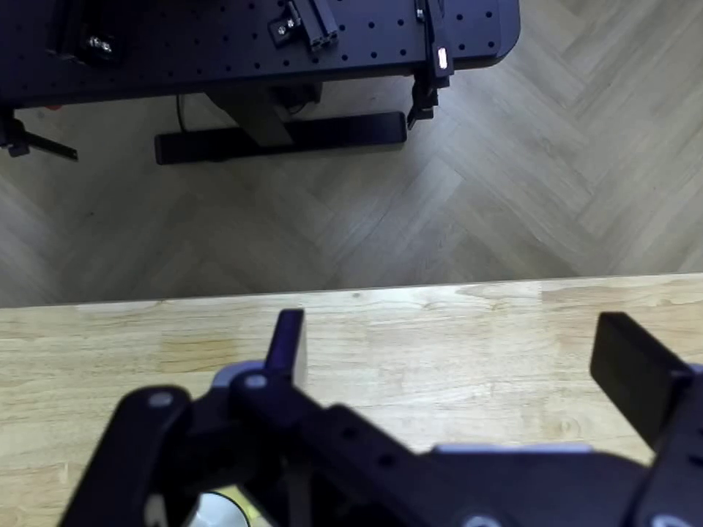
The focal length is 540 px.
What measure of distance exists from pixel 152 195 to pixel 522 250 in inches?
36.68

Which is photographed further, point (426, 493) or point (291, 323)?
point (291, 323)

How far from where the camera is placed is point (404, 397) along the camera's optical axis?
2.095ft

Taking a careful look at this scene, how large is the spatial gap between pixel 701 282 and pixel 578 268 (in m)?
0.732

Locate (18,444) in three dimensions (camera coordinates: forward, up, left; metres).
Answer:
(0.643, -0.217, 0.398)

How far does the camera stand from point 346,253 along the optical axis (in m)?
1.345

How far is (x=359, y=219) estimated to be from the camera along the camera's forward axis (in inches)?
52.94

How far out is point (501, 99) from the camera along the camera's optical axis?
1342 millimetres

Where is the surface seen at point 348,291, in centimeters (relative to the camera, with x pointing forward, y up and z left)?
(63.9, -3.4, 0.4)

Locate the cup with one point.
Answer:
(217,514)

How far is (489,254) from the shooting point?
134.8 cm

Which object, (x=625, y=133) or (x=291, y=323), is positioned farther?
(x=625, y=133)

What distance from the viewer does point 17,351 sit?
25.14 inches

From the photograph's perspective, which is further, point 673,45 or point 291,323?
point 673,45

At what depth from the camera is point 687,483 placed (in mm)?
78

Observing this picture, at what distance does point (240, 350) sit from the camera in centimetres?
63.8

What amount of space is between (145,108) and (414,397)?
105.7 cm

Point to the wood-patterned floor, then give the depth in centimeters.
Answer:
(503, 220), 134.6 centimeters

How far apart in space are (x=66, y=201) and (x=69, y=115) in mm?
213

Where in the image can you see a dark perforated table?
[195, 66]
